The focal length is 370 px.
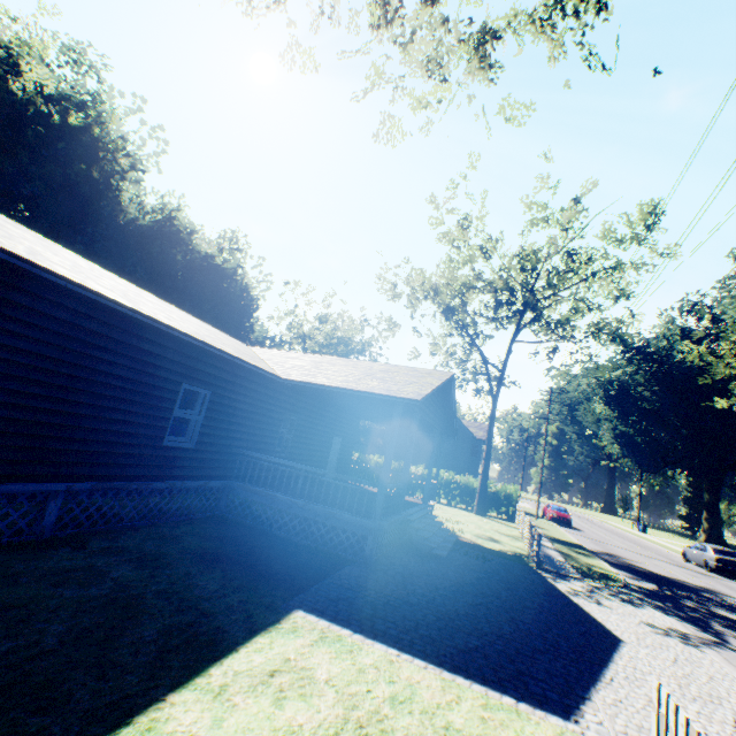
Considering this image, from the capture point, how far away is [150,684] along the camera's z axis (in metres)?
3.99

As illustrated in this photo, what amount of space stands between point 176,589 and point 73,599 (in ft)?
4.70

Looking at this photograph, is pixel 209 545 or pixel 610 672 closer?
pixel 610 672

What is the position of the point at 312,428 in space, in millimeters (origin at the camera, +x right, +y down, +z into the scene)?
(-2461, 2663, 16234)

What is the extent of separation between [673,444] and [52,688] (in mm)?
69158

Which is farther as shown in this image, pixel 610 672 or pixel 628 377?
pixel 628 377

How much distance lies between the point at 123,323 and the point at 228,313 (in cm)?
3930

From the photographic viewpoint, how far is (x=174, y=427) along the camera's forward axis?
1286 cm

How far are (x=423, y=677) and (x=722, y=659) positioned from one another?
8.37 m

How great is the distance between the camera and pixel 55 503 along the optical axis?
7055 mm

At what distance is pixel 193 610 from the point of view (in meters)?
5.68

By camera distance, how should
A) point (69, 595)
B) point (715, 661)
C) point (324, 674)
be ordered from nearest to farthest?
point (324, 674) < point (69, 595) < point (715, 661)

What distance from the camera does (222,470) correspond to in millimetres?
11250

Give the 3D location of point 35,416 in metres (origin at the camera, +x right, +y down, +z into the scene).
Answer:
(-5.94, 0.87, 6.57)

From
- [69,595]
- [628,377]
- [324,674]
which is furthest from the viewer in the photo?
[628,377]

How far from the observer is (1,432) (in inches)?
242

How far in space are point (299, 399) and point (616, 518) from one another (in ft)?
293

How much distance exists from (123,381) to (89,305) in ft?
5.67

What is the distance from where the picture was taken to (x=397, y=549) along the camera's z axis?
39.5 ft

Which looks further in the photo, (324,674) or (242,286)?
(242,286)

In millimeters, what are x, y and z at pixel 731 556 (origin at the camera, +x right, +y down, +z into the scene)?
(22857, 11807, 23109)

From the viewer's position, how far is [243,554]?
8.48m

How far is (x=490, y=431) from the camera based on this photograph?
27.8m
